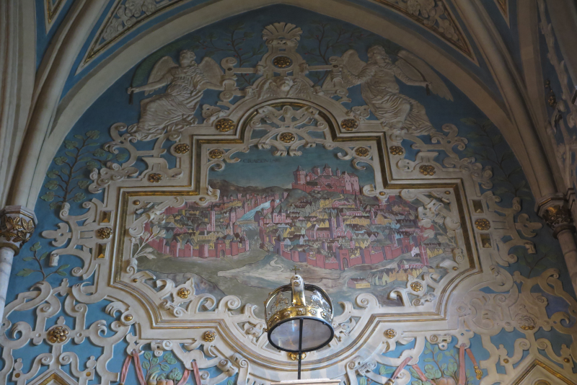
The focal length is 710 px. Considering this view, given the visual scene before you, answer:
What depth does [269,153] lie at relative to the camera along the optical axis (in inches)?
298

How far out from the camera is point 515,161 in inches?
293

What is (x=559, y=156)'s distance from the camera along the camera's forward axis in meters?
6.59

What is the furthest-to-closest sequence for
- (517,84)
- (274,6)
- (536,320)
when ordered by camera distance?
(274,6) → (517,84) → (536,320)

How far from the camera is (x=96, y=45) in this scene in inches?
310

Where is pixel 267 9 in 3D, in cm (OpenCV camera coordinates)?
(-26, -229, 886)

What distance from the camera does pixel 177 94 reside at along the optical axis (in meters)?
8.02

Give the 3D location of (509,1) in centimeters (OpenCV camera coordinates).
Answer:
(227, -196, 727)

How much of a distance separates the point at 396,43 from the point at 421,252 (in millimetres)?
3017

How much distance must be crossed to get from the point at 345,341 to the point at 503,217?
2086mm

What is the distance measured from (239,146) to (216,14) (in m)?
2.03

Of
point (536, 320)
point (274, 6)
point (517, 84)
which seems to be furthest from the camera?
point (274, 6)

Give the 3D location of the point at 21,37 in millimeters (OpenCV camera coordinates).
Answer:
(-2735, -1584, 7262)

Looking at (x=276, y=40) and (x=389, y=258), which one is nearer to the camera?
(x=389, y=258)

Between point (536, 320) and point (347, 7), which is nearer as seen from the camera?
point (536, 320)

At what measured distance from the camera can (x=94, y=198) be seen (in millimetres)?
7082

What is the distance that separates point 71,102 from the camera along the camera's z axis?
25.1 feet

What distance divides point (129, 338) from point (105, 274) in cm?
71

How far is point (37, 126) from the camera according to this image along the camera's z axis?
7188mm

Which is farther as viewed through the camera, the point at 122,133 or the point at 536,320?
the point at 122,133

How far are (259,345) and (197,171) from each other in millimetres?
2077

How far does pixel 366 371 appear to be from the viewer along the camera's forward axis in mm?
6051

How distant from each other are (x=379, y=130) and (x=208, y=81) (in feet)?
6.74
